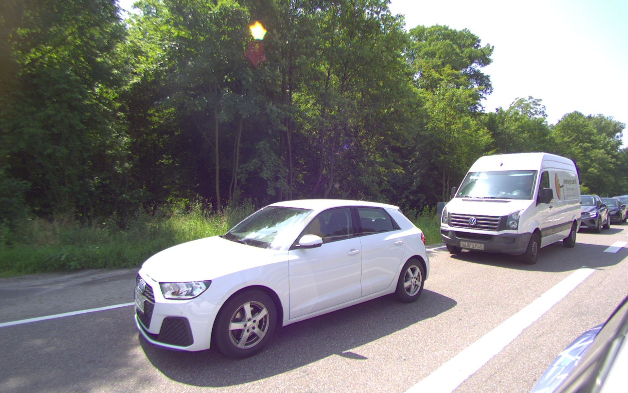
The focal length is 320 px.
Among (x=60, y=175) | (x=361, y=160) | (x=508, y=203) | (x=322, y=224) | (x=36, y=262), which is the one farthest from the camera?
(x=361, y=160)

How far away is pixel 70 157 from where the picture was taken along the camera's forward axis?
32.7ft

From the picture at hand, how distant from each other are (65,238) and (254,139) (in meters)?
10.2

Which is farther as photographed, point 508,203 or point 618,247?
point 618,247

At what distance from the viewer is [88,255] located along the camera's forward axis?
6567 millimetres

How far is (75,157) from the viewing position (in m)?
10.4

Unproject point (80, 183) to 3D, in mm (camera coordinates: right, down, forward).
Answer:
(-7571, -293, 10738)

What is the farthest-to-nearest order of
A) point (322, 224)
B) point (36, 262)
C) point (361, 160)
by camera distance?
1. point (361, 160)
2. point (36, 262)
3. point (322, 224)

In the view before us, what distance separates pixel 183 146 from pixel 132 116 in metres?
2.64

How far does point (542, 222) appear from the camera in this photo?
7376mm

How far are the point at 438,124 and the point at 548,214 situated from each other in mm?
25531

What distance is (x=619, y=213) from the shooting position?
1715 centimetres

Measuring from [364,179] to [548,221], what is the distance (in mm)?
9874

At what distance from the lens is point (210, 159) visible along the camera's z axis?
16463 millimetres

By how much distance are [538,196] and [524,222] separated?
94 centimetres

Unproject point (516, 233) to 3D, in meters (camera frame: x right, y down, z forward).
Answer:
(4.34, 0.83, 6.80)

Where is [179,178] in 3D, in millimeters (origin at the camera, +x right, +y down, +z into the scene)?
(-6211, -663, 15477)

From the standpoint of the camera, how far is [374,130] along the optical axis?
65.1 ft

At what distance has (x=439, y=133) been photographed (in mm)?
27170

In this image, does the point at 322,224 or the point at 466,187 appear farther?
the point at 466,187

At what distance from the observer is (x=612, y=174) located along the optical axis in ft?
235

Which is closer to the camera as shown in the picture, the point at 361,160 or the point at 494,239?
the point at 494,239

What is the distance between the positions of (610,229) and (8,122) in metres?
22.0
